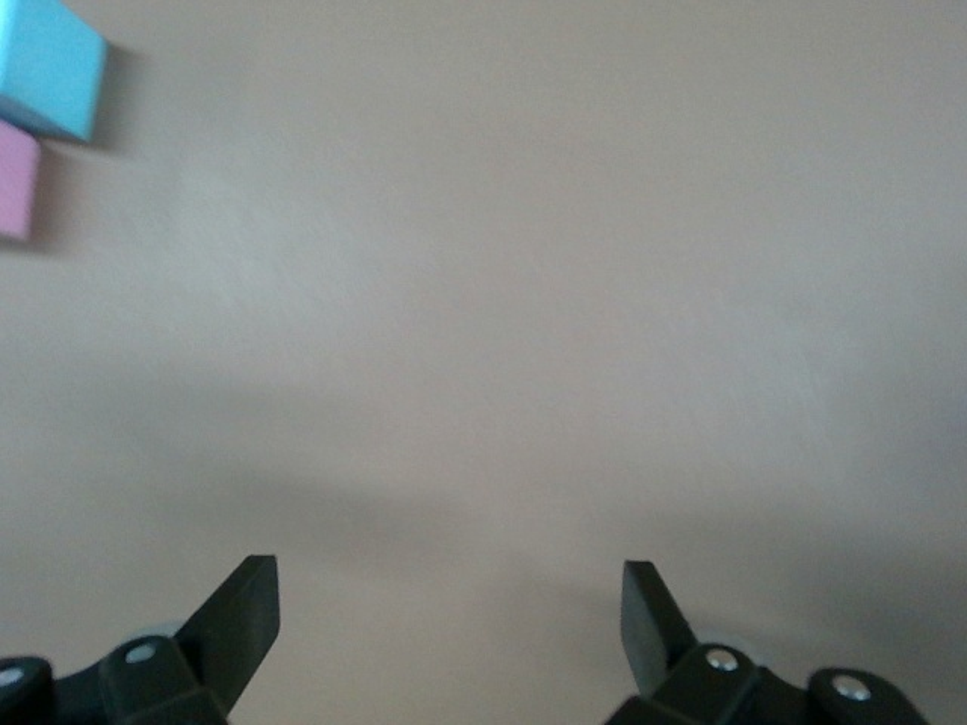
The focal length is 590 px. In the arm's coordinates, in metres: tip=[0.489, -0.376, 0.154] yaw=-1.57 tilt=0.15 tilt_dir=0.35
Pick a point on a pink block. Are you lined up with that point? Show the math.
Pink block: at (15, 210)
Spot straight below the gripper: (486, 496)
Gap right in the picture ~ -0.268 m
Gap up in the picture ~ 0.169 m
Picture right, in the arm's axes = (cos(yaw), sin(yaw)) = (cos(-1.57), sin(-1.57)) = (0.001, -1.000)
Picture up, in the arm's axes = (-sin(yaw), cos(yaw)) = (1.000, 0.001)
Move = gap right * picture right + gap up * picture up = -0.268 * (0.001, -1.000) + 0.169 * (1.000, 0.001) = (0.169, 0.268) m
Target = tip + move = (0.489, -0.376) + (0.169, 0.268) = (0.658, -0.108) m
Length of the move = sqrt(0.169**2 + 0.268**2) = 0.317 m
Lined up (within 0.02 m)? 0.317 >= 0.02, so no
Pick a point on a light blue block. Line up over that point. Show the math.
Light blue block: at (52, 53)
Spot straight below the gripper: (486, 496)
Gap right in the picture ~ -0.228 m
Gap up in the picture ~ 0.246 m
Picture right, in the arm's axes = (cos(yaw), sin(yaw)) = (cos(-1.57), sin(-1.57)) = (0.001, -1.000)
Picture up, in the arm's axes = (-sin(yaw), cos(yaw)) = (1.000, 0.001)
Move = gap right * picture right + gap up * picture up = -0.228 * (0.001, -1.000) + 0.246 * (1.000, 0.001) = (0.246, 0.228) m
Target = tip + move = (0.489, -0.376) + (0.246, 0.228) = (0.735, -0.148) m
Length of the move = sqrt(0.246**2 + 0.228**2) = 0.335 m
Lined up before moving (within 0.02 m)? 0.335 >= 0.02, so no
